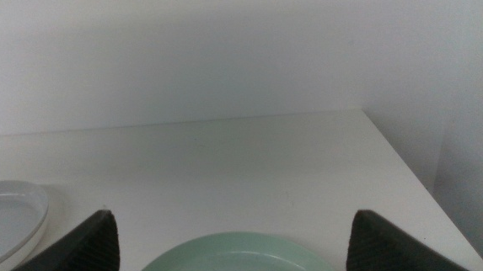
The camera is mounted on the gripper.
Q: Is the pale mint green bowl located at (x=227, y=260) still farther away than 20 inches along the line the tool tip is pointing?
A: no
